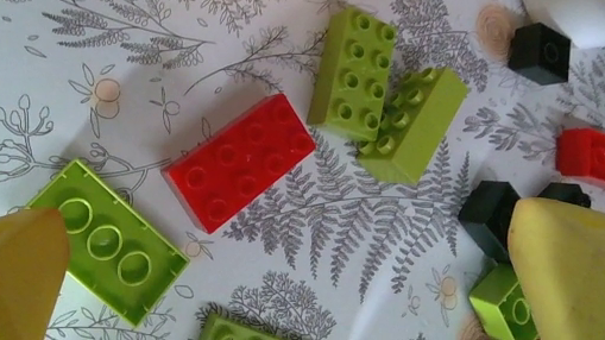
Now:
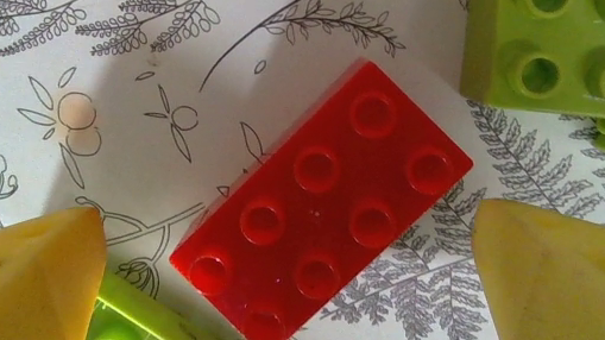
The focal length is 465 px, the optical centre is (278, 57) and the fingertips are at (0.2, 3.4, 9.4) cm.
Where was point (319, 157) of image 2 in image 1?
[258, 128]
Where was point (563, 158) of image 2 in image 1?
[343, 164]
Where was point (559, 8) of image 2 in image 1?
[354, 87]
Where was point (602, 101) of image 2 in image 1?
[364, 127]
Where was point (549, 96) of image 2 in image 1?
[348, 121]
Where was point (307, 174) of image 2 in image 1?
[252, 135]
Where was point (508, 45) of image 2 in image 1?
[334, 99]
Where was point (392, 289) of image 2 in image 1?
[261, 222]
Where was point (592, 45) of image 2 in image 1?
[363, 105]
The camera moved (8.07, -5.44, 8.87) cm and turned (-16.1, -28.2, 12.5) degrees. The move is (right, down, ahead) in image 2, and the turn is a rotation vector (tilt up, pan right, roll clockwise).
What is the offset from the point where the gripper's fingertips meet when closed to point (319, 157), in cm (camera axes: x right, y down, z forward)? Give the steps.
Match in image 1: (258, 128)
Lens distortion: small
Corrected for the turn = (258, 128) rotated by (16.1, 28.2, -12.5) degrees = (505, -29)
Disparity in x = 505 − 319 = 186 px
Pixels from centre = 505 − 278 = 227 px
Depth = (focal length × move right − pixels from centre × move ahead) ÷ disparity = (465 × 8.07 − 227 × 8.87) ÷ 186 = (3752.55 − 2013.49) ÷ 186 = 1739.06 ÷ 186 = 9.3 cm
Right of the camera = (x − centre x) × depth ÷ focal length = (319 − 278) × 9.3 ÷ 465 = 0.8 cm
Down from the camera = (y − centre y) × depth ÷ focal length = (157 − 57) × 9.3 ÷ 465 = 2.0 cm
From the fingertips = (right, down, depth) − fingertips = (0.8, 2.0, 9.3) − (0.2, 3.4, 9.4) = (0.6, -1.4, -0.1) cm
Between the fingers? maybe
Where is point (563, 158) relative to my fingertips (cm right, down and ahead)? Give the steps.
Match in image 1: (343, 164)
Lens distortion: small
Corrected for the turn = (343, 164) rotated by (16.1, 28.2, -12.5) degrees = (625, -10)
Disparity in y = -10 − 158 = -168 px
Pixels from centre = -10 − 57 = -67 px
Depth = (focal length × move down − pixels from centre × move ahead) ÷ disparity = (465 × (-5.44) − (-67) × 8.87) ÷ (-168) = (-2529.6 − (-594.29)) ÷ (-168) = -1935.31 ÷ (-168) = 11.5 cm
Right of the camera ≈ 7.2 cm
Down from the camera ≈ 2.5 cm
From the fingertips = (right, down, depth) − fingertips = (7.2, 2.5, 11.5) − (0.2, 3.4, 9.4) = (7.0, -0.9, 2.1) cm
Between the fingers? no
